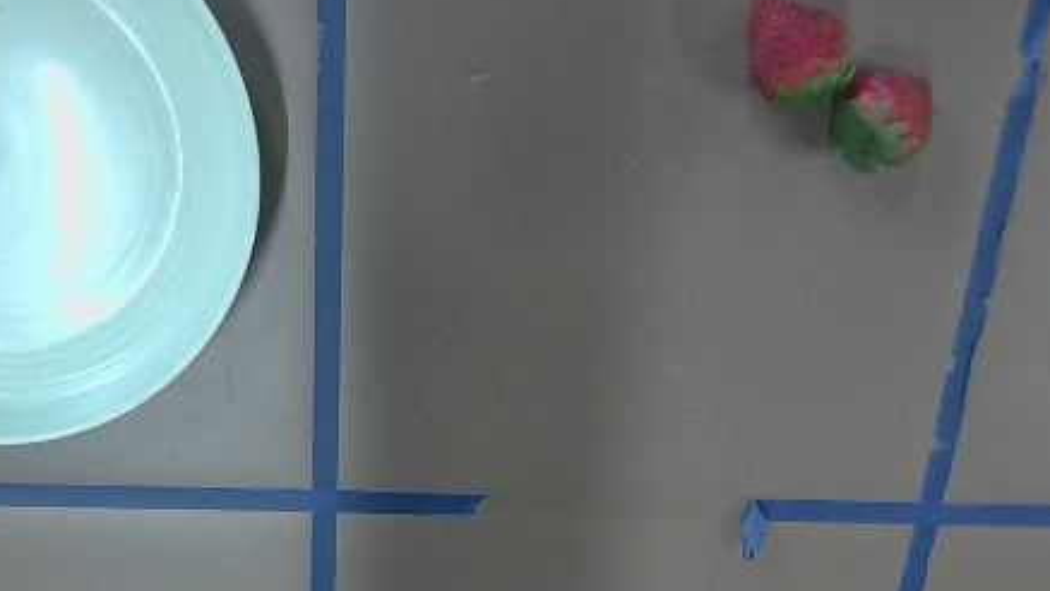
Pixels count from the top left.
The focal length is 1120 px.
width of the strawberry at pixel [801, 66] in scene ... 2.9 centimeters
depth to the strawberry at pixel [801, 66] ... 35.9 centimeters
